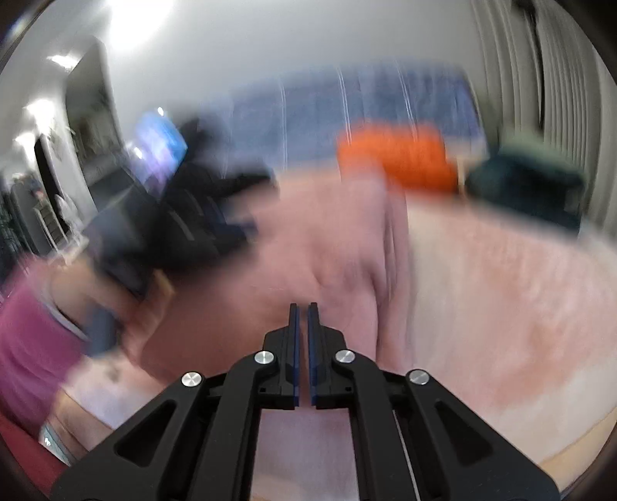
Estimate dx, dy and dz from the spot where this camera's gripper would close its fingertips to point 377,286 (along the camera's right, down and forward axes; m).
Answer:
(0.045, -0.014, 0.021)

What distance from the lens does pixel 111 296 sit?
10.7cm

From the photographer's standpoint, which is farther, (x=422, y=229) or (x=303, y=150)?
(x=303, y=150)

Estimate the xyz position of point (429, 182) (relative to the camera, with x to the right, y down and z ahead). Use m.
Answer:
(0.221, -0.127, 0.380)

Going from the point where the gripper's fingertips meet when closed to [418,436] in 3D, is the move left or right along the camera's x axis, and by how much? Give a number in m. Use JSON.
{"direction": "right", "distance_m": 0.031}

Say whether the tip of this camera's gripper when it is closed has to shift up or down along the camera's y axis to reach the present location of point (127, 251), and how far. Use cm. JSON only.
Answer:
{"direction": "up", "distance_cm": 3.7}

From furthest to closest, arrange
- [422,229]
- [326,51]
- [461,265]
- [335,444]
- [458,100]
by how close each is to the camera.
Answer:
[326,51] > [458,100] > [422,229] > [461,265] > [335,444]

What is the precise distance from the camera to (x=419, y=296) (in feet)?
0.742

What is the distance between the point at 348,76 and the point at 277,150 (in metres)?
0.538

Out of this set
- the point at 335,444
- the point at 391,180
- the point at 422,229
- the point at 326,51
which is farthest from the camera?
the point at 326,51

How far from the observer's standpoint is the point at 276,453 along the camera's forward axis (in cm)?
13.1

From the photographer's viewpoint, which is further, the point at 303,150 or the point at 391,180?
the point at 303,150

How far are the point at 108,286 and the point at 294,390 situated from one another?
119 mm

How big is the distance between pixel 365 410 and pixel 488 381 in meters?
0.168

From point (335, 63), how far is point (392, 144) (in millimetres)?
924

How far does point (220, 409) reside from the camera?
5.4 cm

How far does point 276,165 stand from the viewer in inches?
41.91

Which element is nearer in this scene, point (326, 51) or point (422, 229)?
point (422, 229)

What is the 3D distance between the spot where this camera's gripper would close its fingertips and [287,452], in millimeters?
112

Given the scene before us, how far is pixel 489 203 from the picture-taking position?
30.2 cm

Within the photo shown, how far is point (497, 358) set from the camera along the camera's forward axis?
0.144 meters

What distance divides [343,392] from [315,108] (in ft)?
3.922

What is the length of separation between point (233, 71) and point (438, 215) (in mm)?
1401

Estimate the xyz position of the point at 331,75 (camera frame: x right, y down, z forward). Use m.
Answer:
(0.128, -0.895, 0.966)

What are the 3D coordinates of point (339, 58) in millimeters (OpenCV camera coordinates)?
(178, -1041, 958)

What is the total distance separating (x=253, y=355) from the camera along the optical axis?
0.080 metres

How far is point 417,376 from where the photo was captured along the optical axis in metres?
0.066
